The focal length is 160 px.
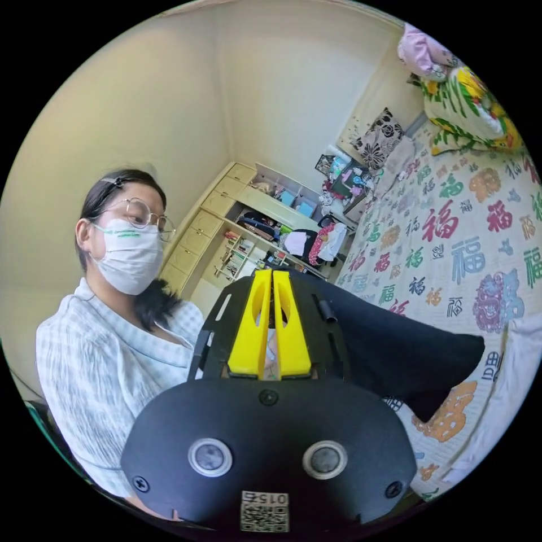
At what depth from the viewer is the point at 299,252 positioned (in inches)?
73.30

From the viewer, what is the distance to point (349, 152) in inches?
50.65

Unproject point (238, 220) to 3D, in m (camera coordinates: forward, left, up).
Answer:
(2.555, 0.576, 0.938)

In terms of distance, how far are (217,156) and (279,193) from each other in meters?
1.24

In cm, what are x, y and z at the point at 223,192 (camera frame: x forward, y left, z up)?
(240.1, 83.3, 140.3)

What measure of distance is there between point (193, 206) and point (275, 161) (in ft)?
5.02

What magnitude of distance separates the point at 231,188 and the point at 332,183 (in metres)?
1.67

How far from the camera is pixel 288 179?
2.33m

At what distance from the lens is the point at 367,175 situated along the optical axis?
1237mm

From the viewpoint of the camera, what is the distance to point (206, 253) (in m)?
2.53

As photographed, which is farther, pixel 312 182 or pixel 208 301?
pixel 208 301

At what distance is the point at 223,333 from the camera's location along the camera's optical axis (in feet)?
0.24

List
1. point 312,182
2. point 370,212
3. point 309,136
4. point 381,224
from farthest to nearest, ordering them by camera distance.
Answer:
1. point 312,182
2. point 309,136
3. point 370,212
4. point 381,224

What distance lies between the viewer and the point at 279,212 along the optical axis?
7.961ft

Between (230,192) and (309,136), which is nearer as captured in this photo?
(309,136)

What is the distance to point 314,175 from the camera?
200.4 centimetres

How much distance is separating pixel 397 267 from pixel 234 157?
10.250 ft

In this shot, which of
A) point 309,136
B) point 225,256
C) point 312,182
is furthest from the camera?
point 225,256

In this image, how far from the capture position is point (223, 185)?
7.909 feet

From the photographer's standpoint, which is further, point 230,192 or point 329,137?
point 230,192

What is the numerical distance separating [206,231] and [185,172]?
3.252 ft

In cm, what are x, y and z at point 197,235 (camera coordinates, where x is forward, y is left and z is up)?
(240.5, 123.2, 67.4)

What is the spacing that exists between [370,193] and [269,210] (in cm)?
160.3
